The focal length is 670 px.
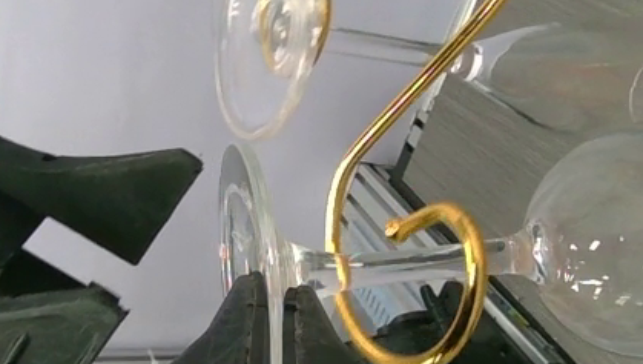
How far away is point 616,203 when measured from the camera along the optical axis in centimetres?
16.7

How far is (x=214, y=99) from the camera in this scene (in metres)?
0.669

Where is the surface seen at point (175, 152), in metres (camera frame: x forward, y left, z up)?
(0.290, 0.064, 0.013)

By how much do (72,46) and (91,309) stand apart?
1.440 ft

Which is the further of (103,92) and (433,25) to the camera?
(433,25)

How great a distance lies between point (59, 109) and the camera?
610 millimetres

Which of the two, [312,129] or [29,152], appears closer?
[29,152]

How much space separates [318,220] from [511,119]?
0.971 feet

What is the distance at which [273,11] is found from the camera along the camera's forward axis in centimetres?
20.7

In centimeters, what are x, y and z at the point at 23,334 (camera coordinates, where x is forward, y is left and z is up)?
(21.2, 9.8, -5.0)

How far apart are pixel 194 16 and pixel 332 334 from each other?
0.557 m

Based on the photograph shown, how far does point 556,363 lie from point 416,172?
0.252 metres

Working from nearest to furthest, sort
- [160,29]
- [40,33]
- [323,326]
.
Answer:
[323,326] < [40,33] < [160,29]

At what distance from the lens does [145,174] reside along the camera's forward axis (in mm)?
293

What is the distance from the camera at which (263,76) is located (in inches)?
8.23

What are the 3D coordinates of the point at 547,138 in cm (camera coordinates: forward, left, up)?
(54.6, -18.1, 3.4)

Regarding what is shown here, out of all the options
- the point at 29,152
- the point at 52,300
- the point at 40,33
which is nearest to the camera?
the point at 52,300

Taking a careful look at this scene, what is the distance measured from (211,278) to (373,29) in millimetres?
339

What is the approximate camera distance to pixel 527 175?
56.4cm

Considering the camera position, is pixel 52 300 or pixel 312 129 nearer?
pixel 52 300

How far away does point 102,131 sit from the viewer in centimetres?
63.7

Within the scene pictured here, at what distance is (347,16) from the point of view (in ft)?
2.253

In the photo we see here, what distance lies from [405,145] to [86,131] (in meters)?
0.339
